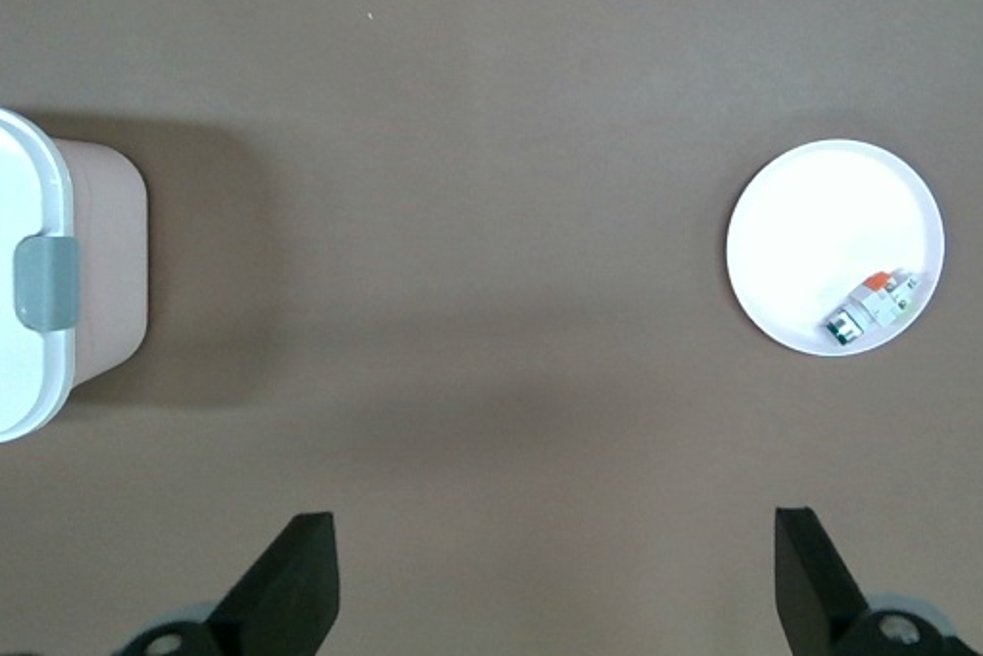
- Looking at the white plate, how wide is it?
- The white plate: about 185 millimetres.
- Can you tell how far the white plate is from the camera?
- The camera is 642 millimetres from the white plate.
